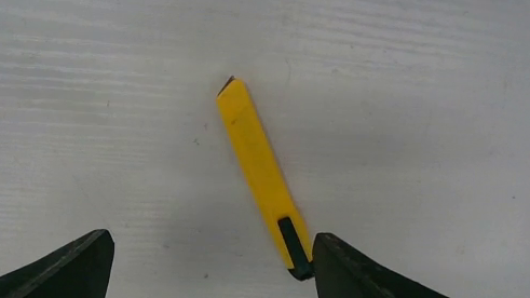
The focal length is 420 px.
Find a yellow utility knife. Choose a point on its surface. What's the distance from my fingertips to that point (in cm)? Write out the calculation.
Where the fingertips would meet: pixel (211, 240), depth ≈ 14.9 cm
Yellow utility knife: pixel (258, 163), depth ≈ 17.9 cm
Forward = object depth − fingertip depth = 17.9 − 14.9 = 3.0 cm
Right of the fingertips ≈ 1.9 cm
Down from the fingertips ≈ -2.9 cm
Total distance = √(forward² + right² + down²) = √(3.0² + 1.9² + (-2.9)²) = 4.6 cm
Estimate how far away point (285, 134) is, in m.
0.18
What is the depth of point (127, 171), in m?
0.18
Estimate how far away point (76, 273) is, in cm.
11.6
